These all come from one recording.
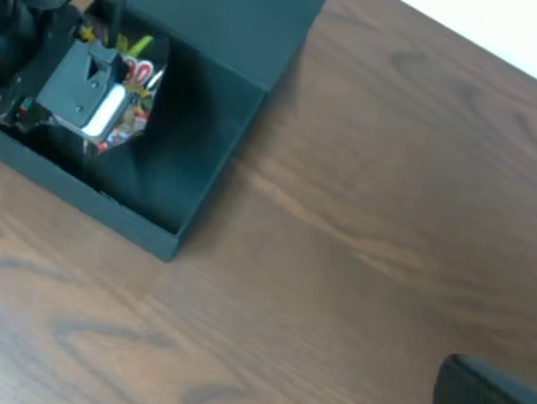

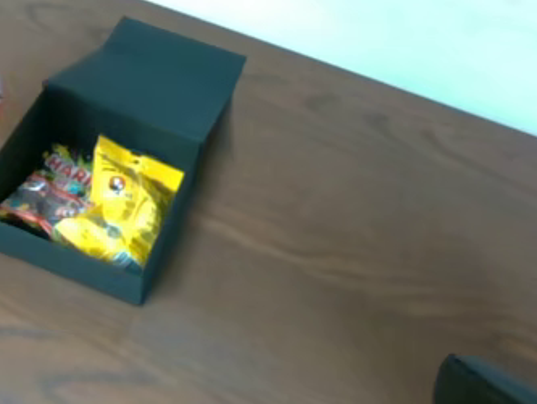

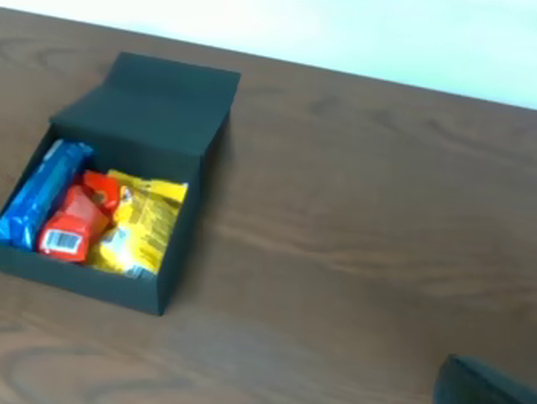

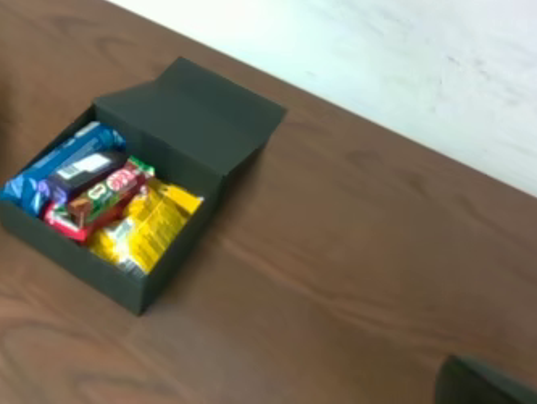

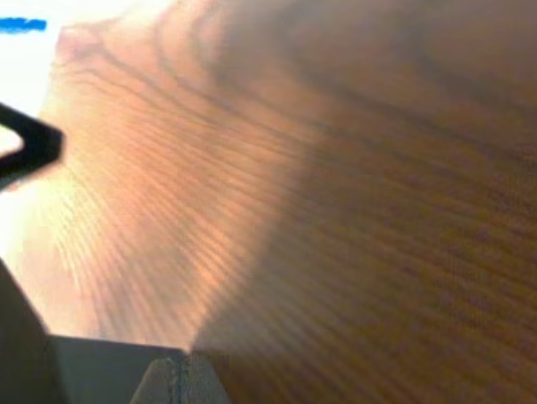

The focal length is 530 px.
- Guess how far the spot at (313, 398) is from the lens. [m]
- about 0.214 m
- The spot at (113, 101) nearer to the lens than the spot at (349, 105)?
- no
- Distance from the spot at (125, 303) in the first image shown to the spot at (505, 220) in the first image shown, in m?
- about 0.441 m
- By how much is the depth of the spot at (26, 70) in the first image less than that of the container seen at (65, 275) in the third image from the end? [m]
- 0.191 m
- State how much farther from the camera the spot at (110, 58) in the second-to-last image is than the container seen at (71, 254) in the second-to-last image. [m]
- about 0.264 m
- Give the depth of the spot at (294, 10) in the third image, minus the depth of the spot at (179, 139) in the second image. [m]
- 0.214 m
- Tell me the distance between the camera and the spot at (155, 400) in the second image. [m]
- about 0.503 m
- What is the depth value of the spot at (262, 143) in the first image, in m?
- about 0.588 m
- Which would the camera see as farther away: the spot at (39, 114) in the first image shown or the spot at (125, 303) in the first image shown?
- the spot at (125, 303) in the first image shown
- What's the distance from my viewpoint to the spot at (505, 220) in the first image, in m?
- about 0.651 m
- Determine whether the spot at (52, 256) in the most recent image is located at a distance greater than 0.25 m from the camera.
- yes
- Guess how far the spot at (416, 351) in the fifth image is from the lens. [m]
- about 0.182 m
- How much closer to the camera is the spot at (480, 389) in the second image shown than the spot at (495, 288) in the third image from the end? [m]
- 0.574 m
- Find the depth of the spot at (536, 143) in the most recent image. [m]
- about 0.166 m
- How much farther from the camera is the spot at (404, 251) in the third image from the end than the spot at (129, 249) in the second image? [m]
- 0.141 m
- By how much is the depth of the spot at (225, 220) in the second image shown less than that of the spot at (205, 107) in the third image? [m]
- 0.101 m
